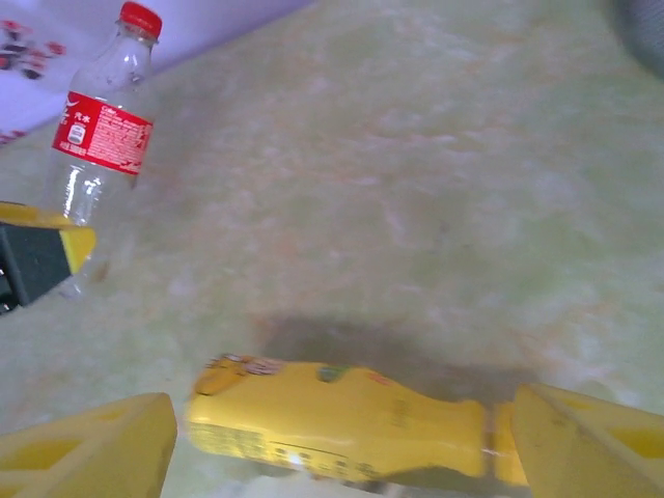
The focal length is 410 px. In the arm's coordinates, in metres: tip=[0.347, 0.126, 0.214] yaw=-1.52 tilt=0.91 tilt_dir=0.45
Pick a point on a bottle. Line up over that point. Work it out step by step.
Bottle: at (105, 129)
Where the gripper would land: (470, 408)
Gap right in the picture ≈ -0.218 m
Gap up in the picture ≈ 0.199 m
Picture right, in the arm's axes = (cos(yaw), sin(yaw)) = (cos(-1.52), sin(-1.52)) = (0.051, -0.999)
Picture up, in the arm's axes = (-sin(yaw), cos(yaw)) = (0.999, 0.051)
Move = gap right × picture right + gap up × picture up = -0.218 × (0.051, -0.999) + 0.199 × (0.999, 0.051) = (0.188, 0.228) m
New position = tip + move = (0.347, 0.126) + (0.188, 0.228) = (0.535, 0.354) m
Distance to move = √(0.188² + 0.228²) = 0.296 m
Lined up to begin with (within 0.02 m)? 0.296 ≥ 0.02, so no
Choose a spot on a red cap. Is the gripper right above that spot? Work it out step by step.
Red cap: at (135, 15)
Where the gripper would land: (470, 408)
Gap right in the picture ≈ -0.185 m
Gap up in the picture ≈ 0.282 m
Picture right, in the arm's axes = (cos(yaw), sin(yaw)) = (cos(-1.52), sin(-1.52)) = (0.051, -0.999)
Picture up, in the arm's axes = (-sin(yaw), cos(yaw)) = (0.999, 0.051)
Move = gap right × picture right + gap up × picture up = -0.185 × (0.051, -0.999) + 0.282 × (0.999, 0.051) = (0.272, 0.199) m
New position = tip + move = (0.347, 0.126) + (0.272, 0.199) = (0.619, 0.325) m
Distance to move = √(0.272² + 0.199²) = 0.337 m
Lined up (within 0.02 m)? 0.337 ≥ 0.02, so no
